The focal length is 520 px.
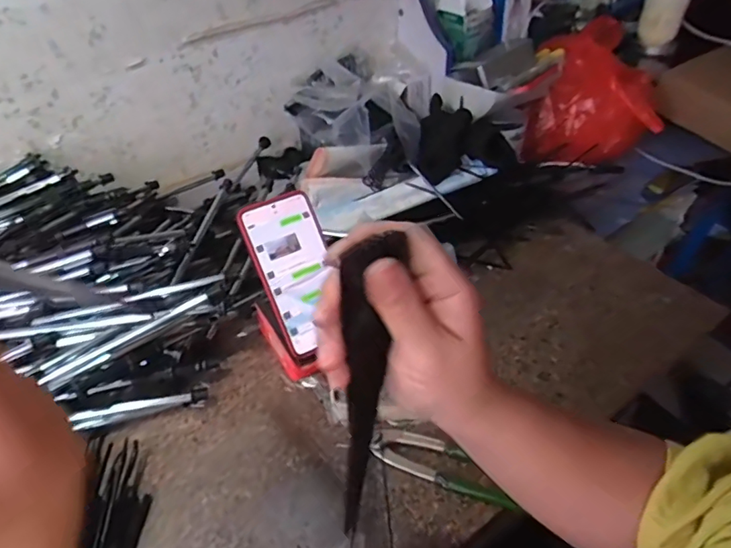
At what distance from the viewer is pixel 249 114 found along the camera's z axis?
33.23 inches

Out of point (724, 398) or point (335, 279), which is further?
point (724, 398)

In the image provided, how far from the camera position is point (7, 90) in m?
0.640

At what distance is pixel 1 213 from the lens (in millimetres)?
623

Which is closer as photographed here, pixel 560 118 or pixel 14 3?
pixel 14 3

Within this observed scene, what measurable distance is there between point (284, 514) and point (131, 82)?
590 millimetres

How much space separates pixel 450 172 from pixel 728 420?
890 mm

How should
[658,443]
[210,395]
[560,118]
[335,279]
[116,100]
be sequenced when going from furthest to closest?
[560,118], [116,100], [210,395], [658,443], [335,279]

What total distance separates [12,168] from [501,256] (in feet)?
2.173

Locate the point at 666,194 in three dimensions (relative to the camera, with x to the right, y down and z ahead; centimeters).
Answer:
(60.8, -16.1, 104.2)

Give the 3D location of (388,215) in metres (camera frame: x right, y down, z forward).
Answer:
(0.034, -0.086, 0.760)

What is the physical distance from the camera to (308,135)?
855mm

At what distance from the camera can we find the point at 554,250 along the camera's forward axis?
0.736m

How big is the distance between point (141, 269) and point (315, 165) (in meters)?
0.293

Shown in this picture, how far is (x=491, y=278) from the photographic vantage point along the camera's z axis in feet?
2.274

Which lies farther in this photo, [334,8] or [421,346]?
[334,8]

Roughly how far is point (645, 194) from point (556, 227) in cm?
40.7

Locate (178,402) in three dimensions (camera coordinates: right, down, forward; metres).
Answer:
(-0.200, 0.137, 0.555)

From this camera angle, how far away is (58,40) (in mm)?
640

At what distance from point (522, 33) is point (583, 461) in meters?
0.882

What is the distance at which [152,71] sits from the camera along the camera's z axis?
721 mm

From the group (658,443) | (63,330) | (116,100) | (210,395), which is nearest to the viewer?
(658,443)

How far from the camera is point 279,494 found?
0.495 metres
